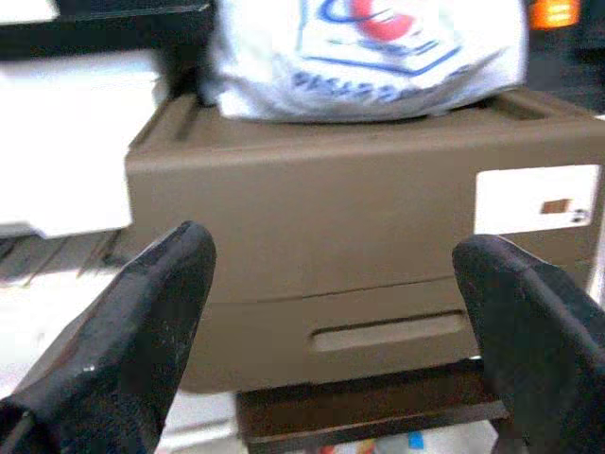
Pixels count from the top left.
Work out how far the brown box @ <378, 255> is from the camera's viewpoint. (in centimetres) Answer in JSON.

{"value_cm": 28.0}

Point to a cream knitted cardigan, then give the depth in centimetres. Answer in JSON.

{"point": null, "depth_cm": null}

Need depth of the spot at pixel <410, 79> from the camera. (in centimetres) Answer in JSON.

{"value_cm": 31.1}

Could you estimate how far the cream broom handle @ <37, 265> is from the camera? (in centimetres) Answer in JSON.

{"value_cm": null}

